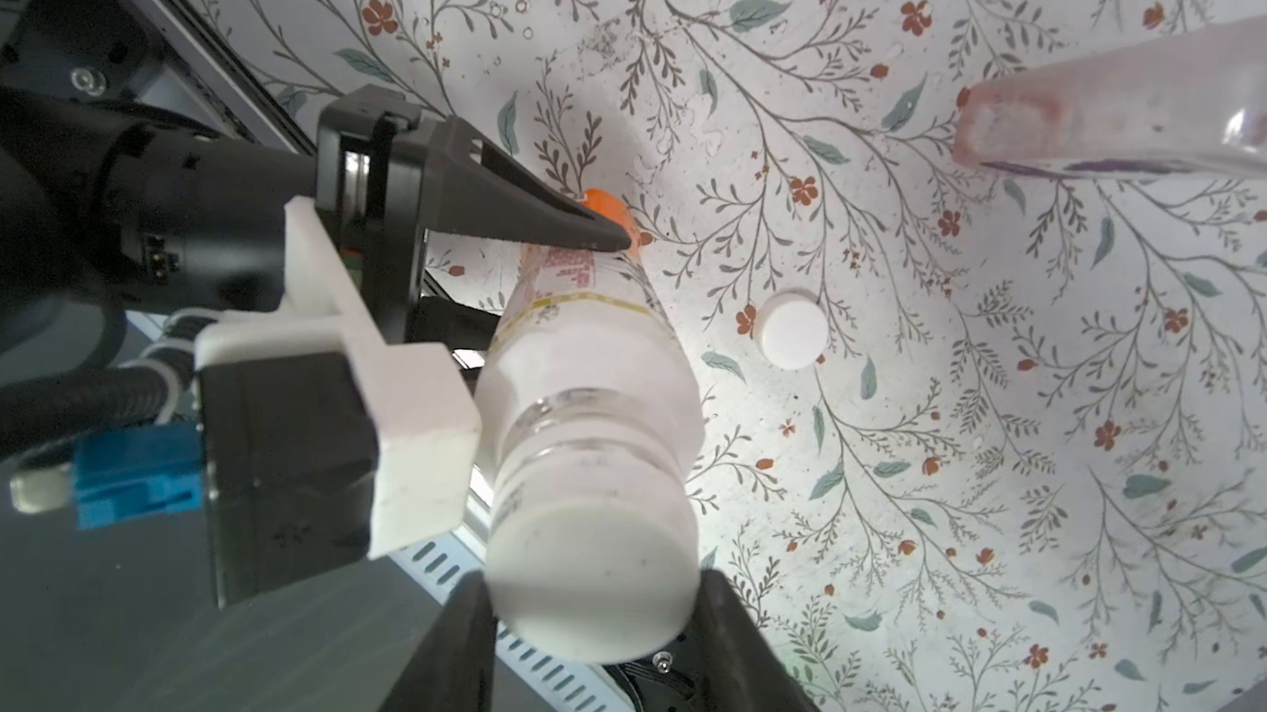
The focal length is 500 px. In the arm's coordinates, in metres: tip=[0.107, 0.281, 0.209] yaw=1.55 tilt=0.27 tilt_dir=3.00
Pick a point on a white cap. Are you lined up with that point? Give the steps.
White cap: at (591, 580)
Where the gripper would land: (596, 603)
Error right in the image ≈ -0.001 m
Error up in the image ≈ 0.009 m
Image right, in the arm's axes = (cos(yaw), sin(yaw)) = (cos(1.55), sin(1.55)) = (0.021, 1.000)
Image up, in the arm's axes = (-sin(yaw), cos(yaw)) = (-1.000, 0.021)
Move = error right × image right + error up × image up = -0.001 × (0.021, 1.000) + 0.009 × (-1.000, 0.021) = (-0.009, -0.001) m
Goal = tip + move = (0.107, 0.281) + (-0.009, -0.001) = (0.098, 0.280) m
Length of the move = √((-0.009)² + (-0.001)²) = 0.009 m
Lined up (within 0.02 m)? 0.009 < 0.02, so yes
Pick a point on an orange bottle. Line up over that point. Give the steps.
Orange bottle: at (583, 383)
Where the gripper would land: (596, 603)
Error right in the image ≈ -0.003 m
Error up in the image ≈ 0.034 m
Image right, in the arm's axes = (cos(yaw), sin(yaw)) = (cos(1.55), sin(1.55)) = (0.021, 1.000)
Image up, in the arm's axes = (-sin(yaw), cos(yaw)) = (-1.000, 0.021)
Move = error right × image right + error up × image up = -0.003 × (0.021, 1.000) + 0.034 × (-1.000, 0.021) = (-0.034, -0.002) m
Goal = tip + move = (0.107, 0.281) + (-0.034, -0.002) = (0.073, 0.279) m
Length of the move = √((-0.034)² + (-0.002)²) = 0.034 m
Lined up already (within 0.02 m)? 0.034 ≥ 0.02, so no
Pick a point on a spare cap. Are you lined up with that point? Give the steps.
Spare cap: at (786, 328)
Where the gripper would land: (596, 603)
Error right in the image ≈ 0.113 m
Error up in the image ≈ 0.009 m
Image right, in the arm's axes = (cos(yaw), sin(yaw)) = (cos(1.55), sin(1.55)) = (0.021, 1.000)
Image up, in the arm's axes = (-sin(yaw), cos(yaw)) = (-1.000, 0.021)
Move = error right × image right + error up × image up = 0.113 × (0.021, 1.000) + 0.009 × (-1.000, 0.021) = (-0.007, 0.113) m
Goal = tip + move = (0.107, 0.281) + (-0.007, 0.113) = (0.100, 0.394) m
Length of the move = √((-0.007)² + 0.113²) = 0.113 m
Lined up (within 0.02 m)? 0.113 ≥ 0.02, so no
